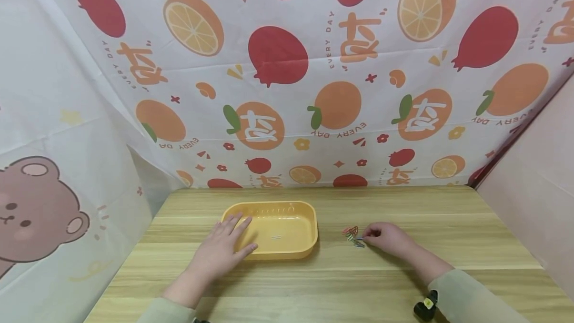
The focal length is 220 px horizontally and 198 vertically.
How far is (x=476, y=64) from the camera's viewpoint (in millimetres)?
457

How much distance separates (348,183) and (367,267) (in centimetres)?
29.1

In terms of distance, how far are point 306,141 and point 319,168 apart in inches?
4.91

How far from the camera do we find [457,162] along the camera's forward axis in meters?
0.657

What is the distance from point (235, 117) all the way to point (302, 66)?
20.4 cm

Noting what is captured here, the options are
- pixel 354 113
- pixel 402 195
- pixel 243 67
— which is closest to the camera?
pixel 243 67

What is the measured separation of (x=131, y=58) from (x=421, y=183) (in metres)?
0.852

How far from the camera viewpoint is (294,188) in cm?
75.4

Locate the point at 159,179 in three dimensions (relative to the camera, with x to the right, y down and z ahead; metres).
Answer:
(-0.392, 0.060, 0.719)

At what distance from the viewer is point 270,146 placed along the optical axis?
616mm

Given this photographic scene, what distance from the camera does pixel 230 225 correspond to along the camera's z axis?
0.541m

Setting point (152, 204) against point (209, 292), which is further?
point (152, 204)

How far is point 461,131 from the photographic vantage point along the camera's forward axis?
22.90 inches

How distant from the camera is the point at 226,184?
75.6 centimetres

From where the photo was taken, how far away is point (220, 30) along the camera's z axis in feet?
1.377

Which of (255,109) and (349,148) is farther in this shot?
(349,148)

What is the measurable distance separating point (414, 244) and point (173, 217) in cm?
64.9

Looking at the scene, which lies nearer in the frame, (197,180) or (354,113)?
(354,113)

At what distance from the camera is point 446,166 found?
670 mm

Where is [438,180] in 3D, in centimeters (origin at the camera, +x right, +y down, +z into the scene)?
(50.2, 7.1, 71.5)

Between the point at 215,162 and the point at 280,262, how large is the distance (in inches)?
13.90

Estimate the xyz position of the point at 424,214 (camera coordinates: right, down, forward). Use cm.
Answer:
(40.0, 17.2, 62.9)

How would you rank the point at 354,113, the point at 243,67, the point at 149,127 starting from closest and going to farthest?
1. the point at 243,67
2. the point at 354,113
3. the point at 149,127
